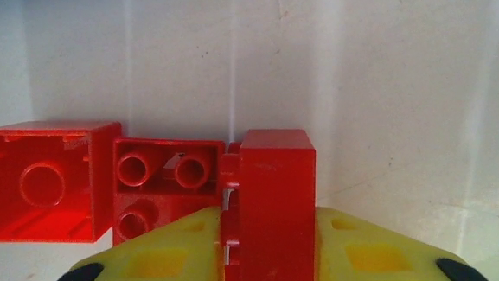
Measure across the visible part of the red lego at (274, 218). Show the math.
Physical span ≈ 2.3 cm
Edge pixels: (221, 218), (314, 218)
Span in the image = 314 − 221 = 93 px
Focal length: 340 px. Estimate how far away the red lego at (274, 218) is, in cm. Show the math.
Distance from the camera = focal length × physical span ÷ span in the image = 340 × 2.3 ÷ 93 = 8.4 cm
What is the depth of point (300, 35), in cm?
11.2
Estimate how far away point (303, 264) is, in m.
0.081
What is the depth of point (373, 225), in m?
0.079
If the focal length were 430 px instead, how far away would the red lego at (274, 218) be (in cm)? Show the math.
Distance from the camera = focal length × physical span ÷ span in the image = 430 × 2.3 ÷ 93 = 10.6 cm
